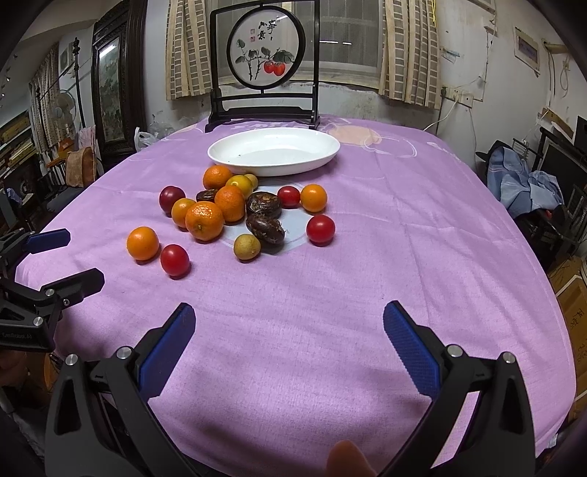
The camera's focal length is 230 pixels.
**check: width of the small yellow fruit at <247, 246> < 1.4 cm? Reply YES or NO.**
NO

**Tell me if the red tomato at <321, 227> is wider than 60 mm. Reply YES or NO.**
NO

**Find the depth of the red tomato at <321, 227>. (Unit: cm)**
23 cm

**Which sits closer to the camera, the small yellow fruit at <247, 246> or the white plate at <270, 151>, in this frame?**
The small yellow fruit

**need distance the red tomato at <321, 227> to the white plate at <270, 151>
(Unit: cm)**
29 cm

